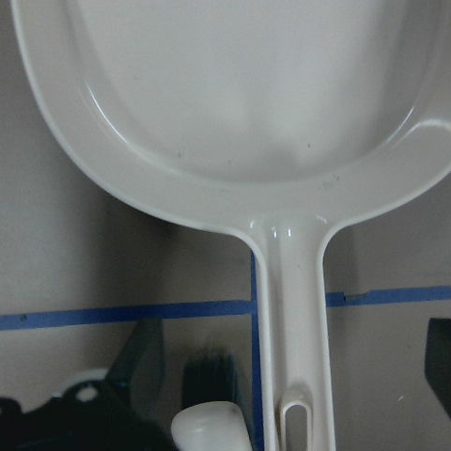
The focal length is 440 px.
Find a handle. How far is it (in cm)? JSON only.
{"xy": [293, 326], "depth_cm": 19.8}
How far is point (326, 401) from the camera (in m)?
0.196
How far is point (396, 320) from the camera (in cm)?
28.8
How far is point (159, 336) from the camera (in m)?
0.140
